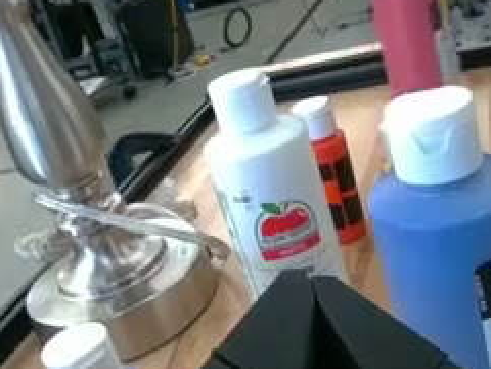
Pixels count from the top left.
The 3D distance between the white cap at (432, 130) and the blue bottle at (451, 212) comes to 2.6 centimeters.
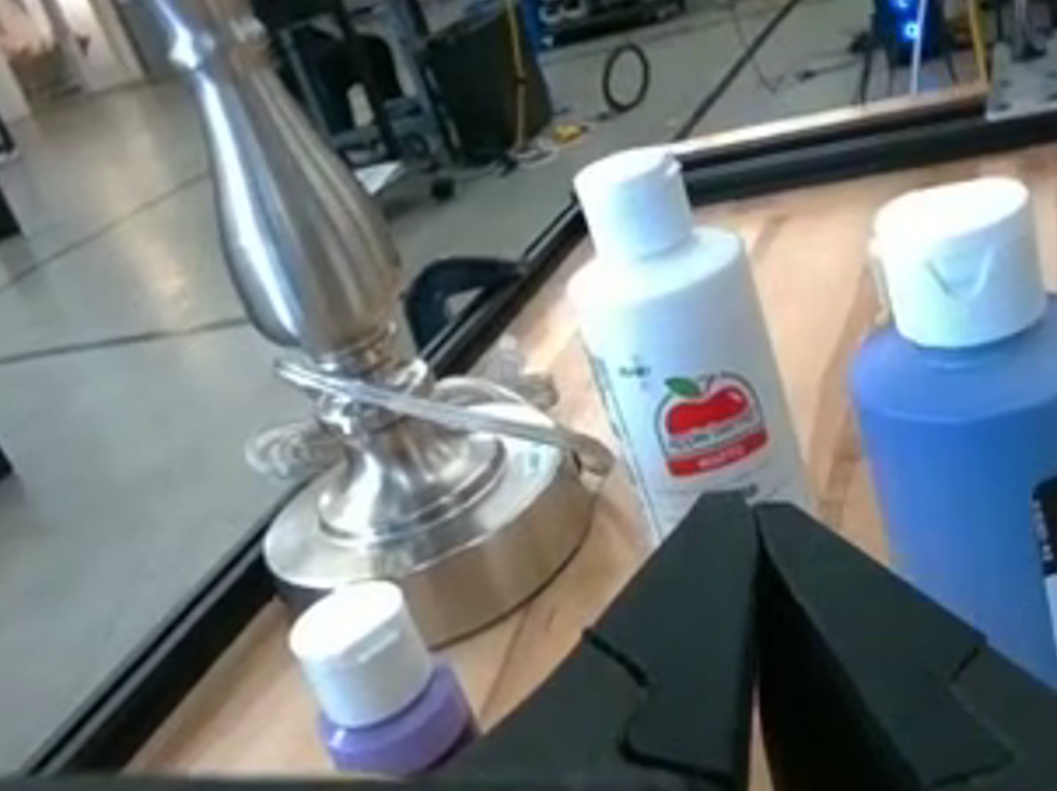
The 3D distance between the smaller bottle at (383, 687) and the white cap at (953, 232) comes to 19.5 centimeters.
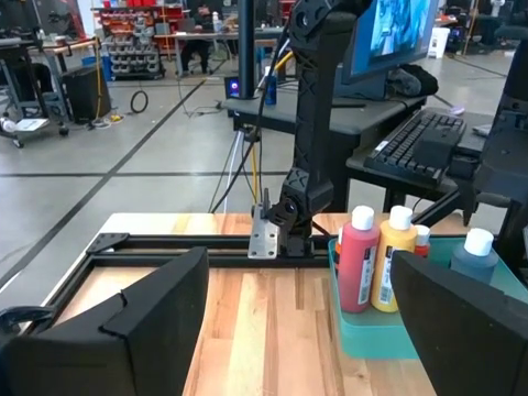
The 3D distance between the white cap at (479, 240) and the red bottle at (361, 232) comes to 13.6 centimeters.
